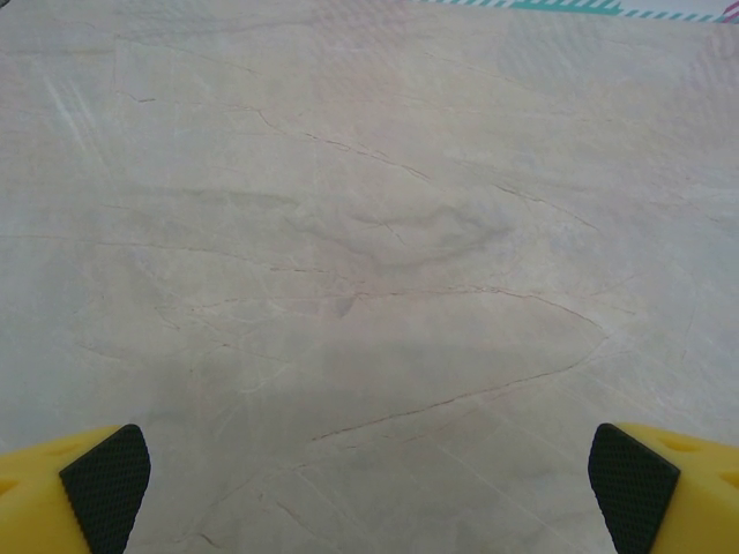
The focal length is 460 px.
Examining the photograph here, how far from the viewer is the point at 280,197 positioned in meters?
0.212

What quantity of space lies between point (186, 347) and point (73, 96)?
185 millimetres

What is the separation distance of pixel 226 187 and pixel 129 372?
97mm

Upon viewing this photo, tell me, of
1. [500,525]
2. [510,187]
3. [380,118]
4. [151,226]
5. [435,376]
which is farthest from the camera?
[380,118]

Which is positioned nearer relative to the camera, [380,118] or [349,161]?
[349,161]

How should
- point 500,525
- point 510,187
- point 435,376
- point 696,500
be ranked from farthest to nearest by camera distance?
1. point 510,187
2. point 435,376
3. point 500,525
4. point 696,500

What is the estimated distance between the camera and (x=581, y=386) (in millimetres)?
162

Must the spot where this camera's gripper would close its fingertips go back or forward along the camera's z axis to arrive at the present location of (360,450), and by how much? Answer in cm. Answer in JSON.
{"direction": "forward", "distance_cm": 5.2}

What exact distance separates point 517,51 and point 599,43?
0.213ft

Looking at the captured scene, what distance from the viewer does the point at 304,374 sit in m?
0.160

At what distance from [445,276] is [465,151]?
0.276ft

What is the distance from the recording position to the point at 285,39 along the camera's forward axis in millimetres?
301

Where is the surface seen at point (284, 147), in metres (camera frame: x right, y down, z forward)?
(-0.040, -0.068, 0.234)

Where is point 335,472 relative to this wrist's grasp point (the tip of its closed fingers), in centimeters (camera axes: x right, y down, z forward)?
(-0.9, 2.5, 4.8)

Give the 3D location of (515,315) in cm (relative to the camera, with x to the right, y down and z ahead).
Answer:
(6.0, 1.5, 17.8)

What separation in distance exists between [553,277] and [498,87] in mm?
145

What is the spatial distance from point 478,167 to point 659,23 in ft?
0.782

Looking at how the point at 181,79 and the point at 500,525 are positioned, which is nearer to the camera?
the point at 500,525

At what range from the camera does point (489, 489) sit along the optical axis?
139 mm

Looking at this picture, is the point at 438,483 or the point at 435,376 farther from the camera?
the point at 435,376

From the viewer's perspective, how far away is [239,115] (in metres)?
0.249

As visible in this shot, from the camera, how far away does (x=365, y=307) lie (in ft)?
0.583

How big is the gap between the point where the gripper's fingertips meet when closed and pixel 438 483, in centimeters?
6.0

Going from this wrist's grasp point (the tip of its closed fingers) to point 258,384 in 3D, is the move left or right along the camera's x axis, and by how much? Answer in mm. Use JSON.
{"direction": "left", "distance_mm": 37}

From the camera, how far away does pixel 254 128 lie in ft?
0.794

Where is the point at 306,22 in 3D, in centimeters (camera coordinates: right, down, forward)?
(-4.0, -18.0, 31.7)

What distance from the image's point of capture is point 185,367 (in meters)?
0.159
